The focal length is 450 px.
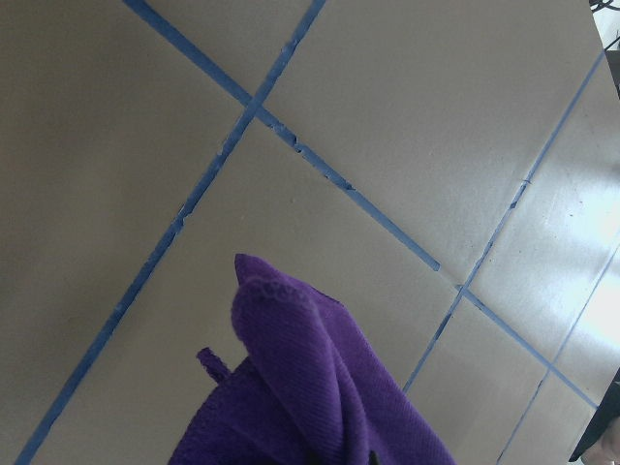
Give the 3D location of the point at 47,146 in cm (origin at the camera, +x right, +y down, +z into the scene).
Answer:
(-16.4, -5.5, 28.1)

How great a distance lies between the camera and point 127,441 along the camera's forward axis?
37.2 cm

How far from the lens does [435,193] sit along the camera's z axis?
0.512 meters

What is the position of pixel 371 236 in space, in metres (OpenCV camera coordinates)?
(0.064, 0.002, 0.472)

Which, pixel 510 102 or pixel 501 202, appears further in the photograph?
pixel 501 202

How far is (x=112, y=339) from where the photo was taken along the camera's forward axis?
341 millimetres

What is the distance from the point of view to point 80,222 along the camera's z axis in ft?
1.001

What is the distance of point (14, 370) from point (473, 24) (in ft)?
1.684

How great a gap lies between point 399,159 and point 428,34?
0.122 meters

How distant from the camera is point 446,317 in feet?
1.960

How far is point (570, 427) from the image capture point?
103.7cm

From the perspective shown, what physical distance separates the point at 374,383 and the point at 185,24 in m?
0.268

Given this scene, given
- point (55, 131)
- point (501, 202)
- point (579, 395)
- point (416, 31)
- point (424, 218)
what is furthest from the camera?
point (579, 395)

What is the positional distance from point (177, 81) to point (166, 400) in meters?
0.259

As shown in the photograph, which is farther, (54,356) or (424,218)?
(424,218)

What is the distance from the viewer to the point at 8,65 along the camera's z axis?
258 mm

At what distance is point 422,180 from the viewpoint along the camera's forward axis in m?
0.494

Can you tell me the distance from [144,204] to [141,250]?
35 mm

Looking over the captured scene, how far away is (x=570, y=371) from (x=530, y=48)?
2.292 ft

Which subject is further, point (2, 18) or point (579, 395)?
point (579, 395)

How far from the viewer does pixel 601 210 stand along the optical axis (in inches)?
31.22

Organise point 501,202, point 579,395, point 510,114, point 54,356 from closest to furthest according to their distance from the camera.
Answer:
point 54,356 < point 510,114 < point 501,202 < point 579,395

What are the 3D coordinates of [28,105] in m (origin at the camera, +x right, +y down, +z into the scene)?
(-0.169, -0.078, 0.269)
